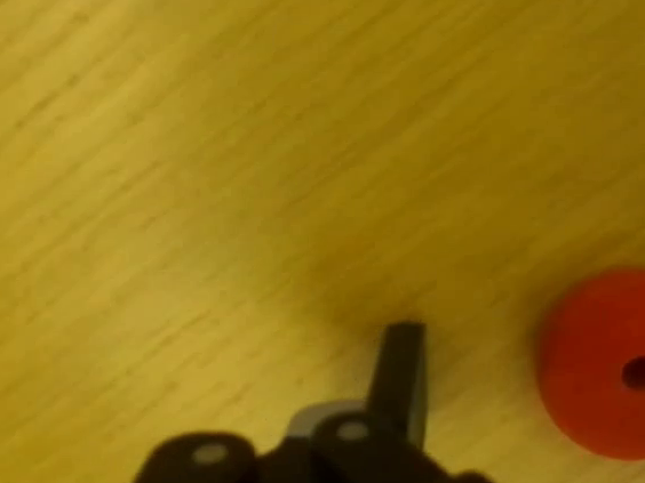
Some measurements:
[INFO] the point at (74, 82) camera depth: 156 mm
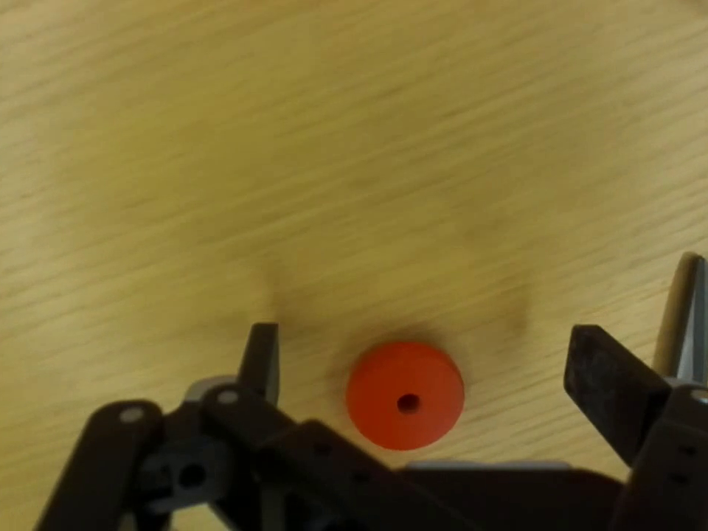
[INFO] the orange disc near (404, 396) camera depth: 179 mm
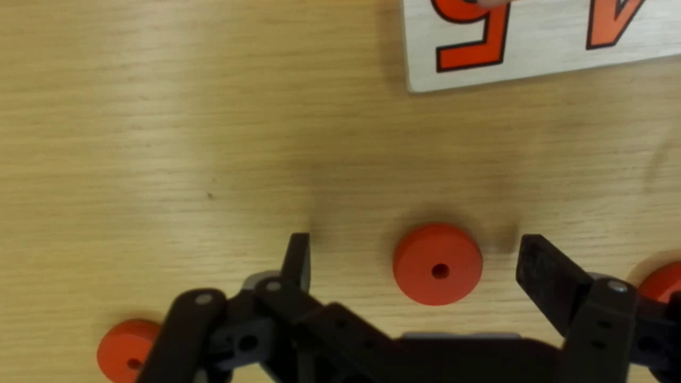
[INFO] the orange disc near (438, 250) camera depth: 158 mm
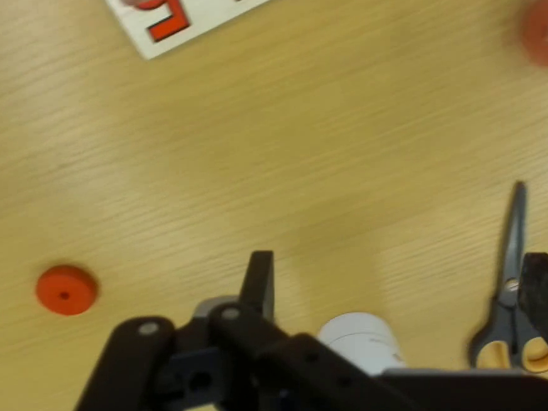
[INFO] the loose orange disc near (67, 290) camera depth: 321 mm
